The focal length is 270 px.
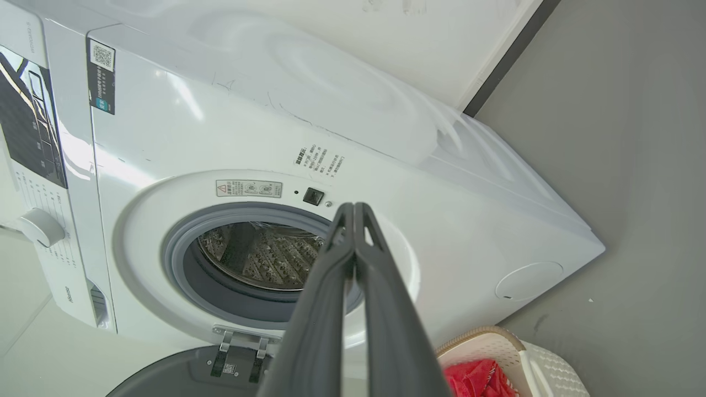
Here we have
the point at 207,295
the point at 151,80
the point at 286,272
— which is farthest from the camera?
the point at 286,272

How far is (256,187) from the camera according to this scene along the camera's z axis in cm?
34.3

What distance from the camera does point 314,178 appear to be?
31.2 centimetres

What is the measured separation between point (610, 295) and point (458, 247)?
0.267m

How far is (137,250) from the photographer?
40.8 centimetres

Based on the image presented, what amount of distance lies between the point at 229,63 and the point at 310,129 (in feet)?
0.408

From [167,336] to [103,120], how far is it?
48.0 centimetres

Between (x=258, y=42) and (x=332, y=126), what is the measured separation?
234mm

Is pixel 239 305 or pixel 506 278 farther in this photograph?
pixel 239 305

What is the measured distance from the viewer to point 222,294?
0.545 metres

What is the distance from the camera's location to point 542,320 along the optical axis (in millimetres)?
495

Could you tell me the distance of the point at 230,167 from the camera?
300 millimetres

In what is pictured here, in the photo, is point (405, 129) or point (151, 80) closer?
point (151, 80)

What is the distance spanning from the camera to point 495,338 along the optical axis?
43.5cm

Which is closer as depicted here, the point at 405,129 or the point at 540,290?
the point at 405,129

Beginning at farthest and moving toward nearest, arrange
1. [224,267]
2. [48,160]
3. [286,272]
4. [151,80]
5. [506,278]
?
[286,272] → [224,267] → [506,278] → [48,160] → [151,80]

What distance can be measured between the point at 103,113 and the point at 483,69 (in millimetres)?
906

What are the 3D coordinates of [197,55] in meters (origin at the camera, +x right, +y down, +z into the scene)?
(-0.159, -0.144, 0.276)

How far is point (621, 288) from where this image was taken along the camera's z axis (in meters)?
0.400

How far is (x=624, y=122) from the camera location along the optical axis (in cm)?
47.1

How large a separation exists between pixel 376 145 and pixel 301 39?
1.320ft

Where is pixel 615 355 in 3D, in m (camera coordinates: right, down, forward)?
(0.391, 0.239, 0.377)

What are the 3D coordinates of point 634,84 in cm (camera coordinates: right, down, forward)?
(52.0, -20.3, 47.2)
